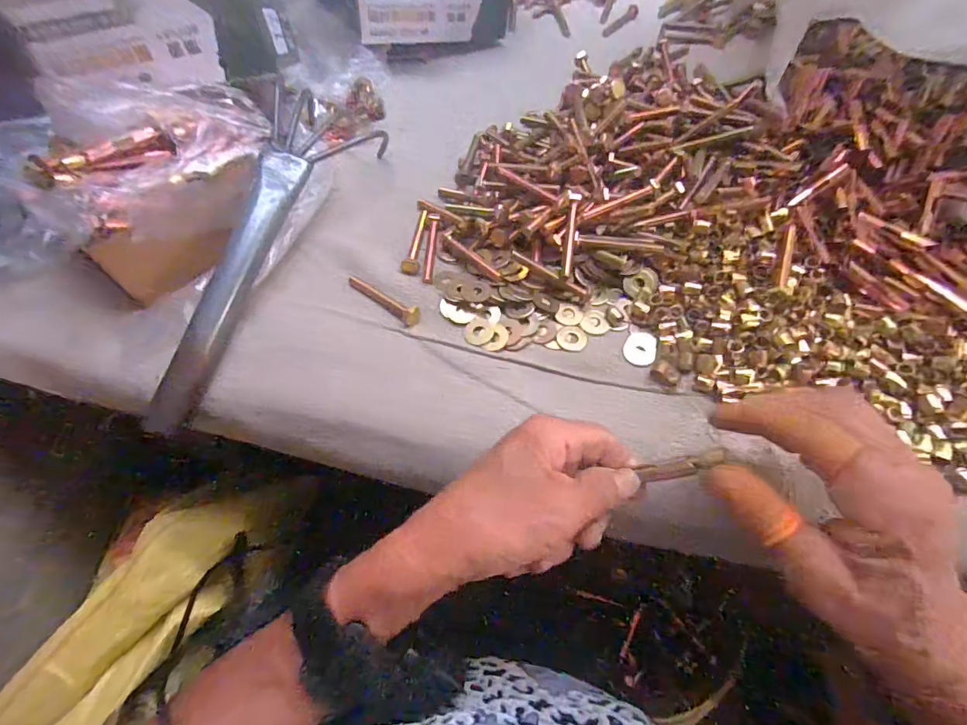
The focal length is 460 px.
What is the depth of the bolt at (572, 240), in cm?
32.7
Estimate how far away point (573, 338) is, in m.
0.32
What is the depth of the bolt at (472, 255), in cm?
34.7
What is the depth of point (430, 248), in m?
0.36
